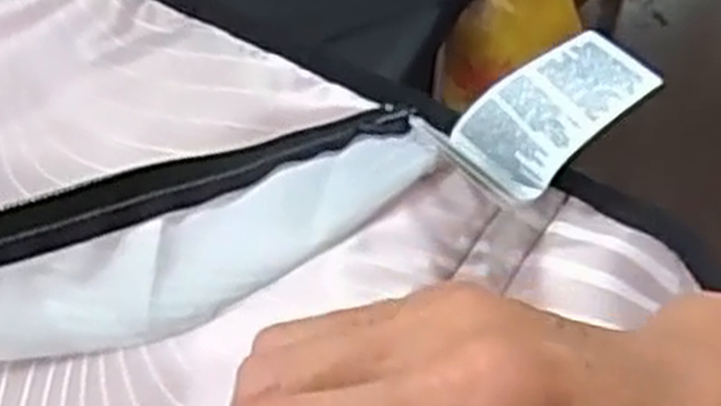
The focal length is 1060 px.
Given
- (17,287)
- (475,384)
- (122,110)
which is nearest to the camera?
(475,384)

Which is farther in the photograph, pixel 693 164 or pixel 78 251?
pixel 693 164

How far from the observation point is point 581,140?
1.159ft

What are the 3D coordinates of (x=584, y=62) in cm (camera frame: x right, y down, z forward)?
(7.7, -4.8, 36.7)

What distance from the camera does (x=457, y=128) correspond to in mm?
377

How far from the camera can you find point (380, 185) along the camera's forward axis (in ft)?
1.164

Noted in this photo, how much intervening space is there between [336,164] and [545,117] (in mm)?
72

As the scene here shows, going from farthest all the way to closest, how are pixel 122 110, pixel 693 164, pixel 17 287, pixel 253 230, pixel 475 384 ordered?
pixel 693 164, pixel 122 110, pixel 253 230, pixel 17 287, pixel 475 384

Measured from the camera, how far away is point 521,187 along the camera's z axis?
0.366 meters

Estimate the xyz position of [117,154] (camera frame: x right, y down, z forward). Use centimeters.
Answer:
(-8.9, -1.8, 38.3)

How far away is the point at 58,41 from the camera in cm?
39.9

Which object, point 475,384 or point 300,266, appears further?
point 300,266

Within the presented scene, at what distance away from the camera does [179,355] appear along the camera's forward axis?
0.304 meters

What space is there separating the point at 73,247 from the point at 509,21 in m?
0.604

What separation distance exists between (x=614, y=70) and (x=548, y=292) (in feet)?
0.267

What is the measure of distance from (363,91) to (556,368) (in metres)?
0.187

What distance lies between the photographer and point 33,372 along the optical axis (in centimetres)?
30.3

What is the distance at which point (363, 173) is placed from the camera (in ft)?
1.170

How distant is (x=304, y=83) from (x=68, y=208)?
11.4 centimetres

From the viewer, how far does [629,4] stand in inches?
69.07

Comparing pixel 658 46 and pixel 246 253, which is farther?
pixel 658 46

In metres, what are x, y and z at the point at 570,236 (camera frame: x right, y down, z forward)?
(0.069, 0.011, 0.353)

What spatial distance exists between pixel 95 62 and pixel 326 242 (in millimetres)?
124
